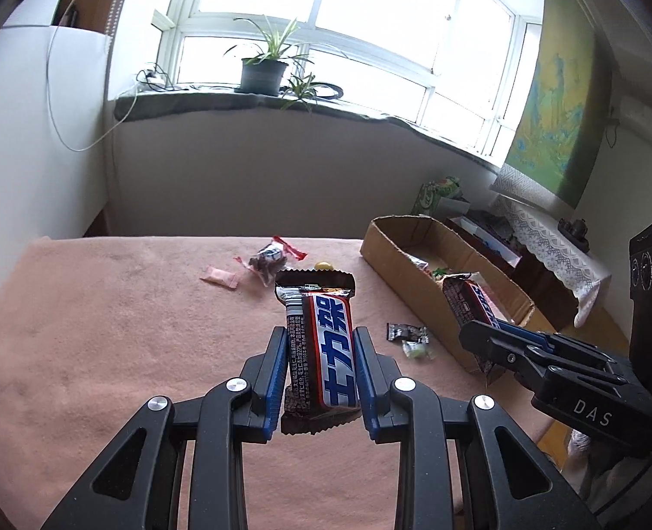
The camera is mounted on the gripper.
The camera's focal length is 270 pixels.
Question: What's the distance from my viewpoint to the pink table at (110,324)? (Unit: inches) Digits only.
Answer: 8.2

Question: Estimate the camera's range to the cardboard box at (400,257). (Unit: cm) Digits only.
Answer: 34.1

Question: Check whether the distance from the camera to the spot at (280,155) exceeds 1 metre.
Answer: no

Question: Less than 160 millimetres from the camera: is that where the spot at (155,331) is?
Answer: no

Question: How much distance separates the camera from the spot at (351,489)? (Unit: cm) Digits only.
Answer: 15.3

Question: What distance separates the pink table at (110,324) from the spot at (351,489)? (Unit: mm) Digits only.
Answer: 280

